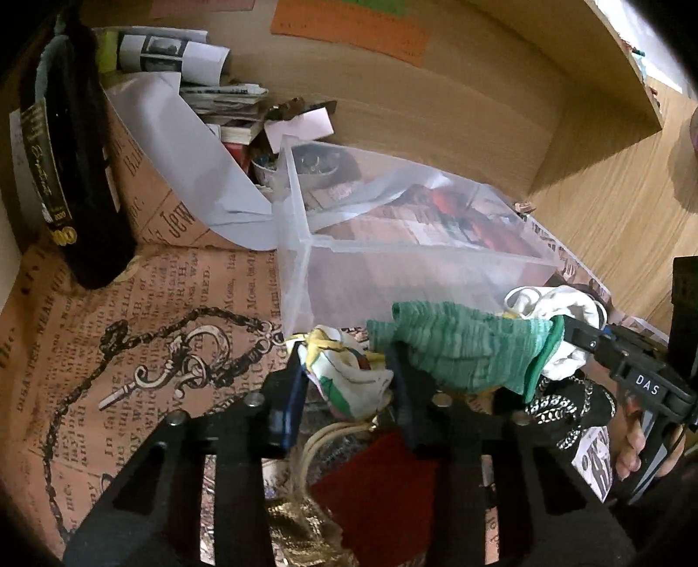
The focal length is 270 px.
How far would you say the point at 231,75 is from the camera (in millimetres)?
230

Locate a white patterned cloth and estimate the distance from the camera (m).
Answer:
[349, 384], 0.094 m

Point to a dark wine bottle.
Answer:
(74,175)

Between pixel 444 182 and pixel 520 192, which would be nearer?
pixel 444 182

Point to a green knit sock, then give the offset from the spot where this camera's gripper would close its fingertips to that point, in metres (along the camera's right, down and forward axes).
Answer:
(463,349), offset (0.053, -0.004, -0.018)

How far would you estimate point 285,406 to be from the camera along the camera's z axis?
78 mm

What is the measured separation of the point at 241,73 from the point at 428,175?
10.56 inches

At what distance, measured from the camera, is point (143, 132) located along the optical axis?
0.142 meters

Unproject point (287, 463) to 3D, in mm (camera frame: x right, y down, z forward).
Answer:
(-29, 88, 105)

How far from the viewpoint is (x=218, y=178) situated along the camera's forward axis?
214 mm

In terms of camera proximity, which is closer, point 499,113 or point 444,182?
point 444,182

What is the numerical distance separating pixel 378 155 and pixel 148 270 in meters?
0.234

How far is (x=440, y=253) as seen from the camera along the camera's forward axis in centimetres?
13.8

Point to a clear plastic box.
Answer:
(419,253)

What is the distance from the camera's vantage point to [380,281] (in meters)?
0.145

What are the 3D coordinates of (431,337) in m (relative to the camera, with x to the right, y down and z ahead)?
(0.037, 0.025, 0.113)

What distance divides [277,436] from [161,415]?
87 mm

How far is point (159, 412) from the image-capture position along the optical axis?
102 mm

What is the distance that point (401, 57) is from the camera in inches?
10.15

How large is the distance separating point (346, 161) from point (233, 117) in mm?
120

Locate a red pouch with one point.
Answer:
(380, 493)

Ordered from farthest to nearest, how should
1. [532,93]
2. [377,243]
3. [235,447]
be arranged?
[532,93] > [377,243] > [235,447]
